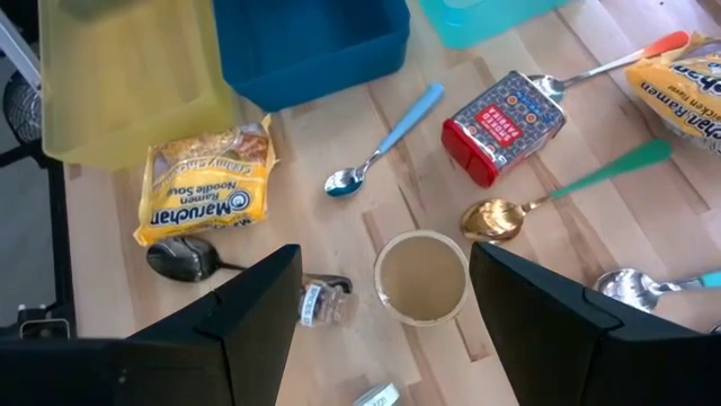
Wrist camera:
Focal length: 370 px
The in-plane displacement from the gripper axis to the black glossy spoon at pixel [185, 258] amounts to 176 millimeters left and 118 millimeters down.
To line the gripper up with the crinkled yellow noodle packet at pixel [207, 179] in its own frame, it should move 154 millimeters left and 47 millimeters down.
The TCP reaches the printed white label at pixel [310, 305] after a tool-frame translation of 51 millimeters left, 131 millimeters down and 156 millimeters forward.
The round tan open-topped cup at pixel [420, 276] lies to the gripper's right.
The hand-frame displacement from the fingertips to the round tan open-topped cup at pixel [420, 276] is 27 millimeters right, 67 millimeters down and 99 millimeters forward.
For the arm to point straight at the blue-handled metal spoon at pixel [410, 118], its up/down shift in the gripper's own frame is 4 millimeters up.
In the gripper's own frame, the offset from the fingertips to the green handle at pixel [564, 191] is 173 millimeters right, 51 millimeters down and 213 millimeters forward.
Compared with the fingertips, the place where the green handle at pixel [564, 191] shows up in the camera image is higher.
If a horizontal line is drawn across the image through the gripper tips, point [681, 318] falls below it.
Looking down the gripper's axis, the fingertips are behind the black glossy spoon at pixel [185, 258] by 209 millimeters.
